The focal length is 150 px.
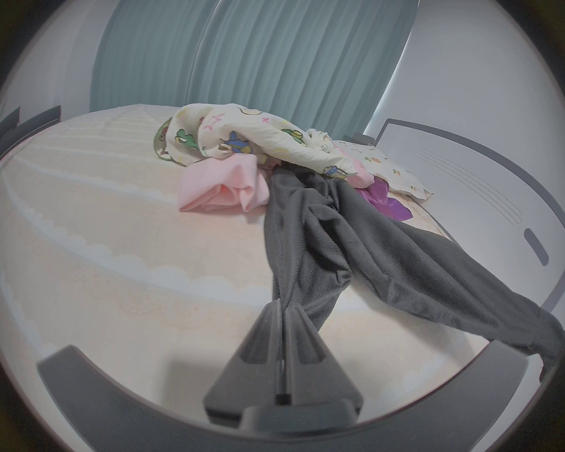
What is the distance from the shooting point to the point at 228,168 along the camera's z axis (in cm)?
12.4

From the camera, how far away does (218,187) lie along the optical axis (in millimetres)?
114

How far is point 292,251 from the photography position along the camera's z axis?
0.329 feet

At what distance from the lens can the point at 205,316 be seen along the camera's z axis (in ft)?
0.227

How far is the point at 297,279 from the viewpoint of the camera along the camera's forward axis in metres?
0.096

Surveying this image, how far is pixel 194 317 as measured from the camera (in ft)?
0.219

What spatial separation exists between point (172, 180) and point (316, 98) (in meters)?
1.505

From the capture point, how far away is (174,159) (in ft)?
0.542

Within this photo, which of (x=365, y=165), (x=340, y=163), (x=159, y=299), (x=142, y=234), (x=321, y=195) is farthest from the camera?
(x=365, y=165)

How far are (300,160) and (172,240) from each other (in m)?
0.140

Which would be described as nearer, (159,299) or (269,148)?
(159,299)

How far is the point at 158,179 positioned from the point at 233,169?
9.5 cm

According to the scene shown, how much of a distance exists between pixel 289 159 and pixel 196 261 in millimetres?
129

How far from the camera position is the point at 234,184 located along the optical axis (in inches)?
4.66

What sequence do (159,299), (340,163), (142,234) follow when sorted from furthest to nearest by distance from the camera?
(340,163) > (142,234) > (159,299)

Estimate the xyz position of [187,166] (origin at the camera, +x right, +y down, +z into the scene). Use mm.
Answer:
(-121, -77, 171)

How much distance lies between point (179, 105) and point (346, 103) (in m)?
1.575

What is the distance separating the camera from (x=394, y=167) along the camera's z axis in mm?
594

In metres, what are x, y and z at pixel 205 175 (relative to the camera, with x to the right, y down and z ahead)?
(-0.066, -0.044, 0.122)

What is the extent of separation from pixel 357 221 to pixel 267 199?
8.9 cm

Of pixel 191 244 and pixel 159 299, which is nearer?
pixel 159 299

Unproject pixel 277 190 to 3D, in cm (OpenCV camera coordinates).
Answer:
(-0.4, -3.6, 15.0)

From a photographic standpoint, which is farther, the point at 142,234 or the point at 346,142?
the point at 346,142
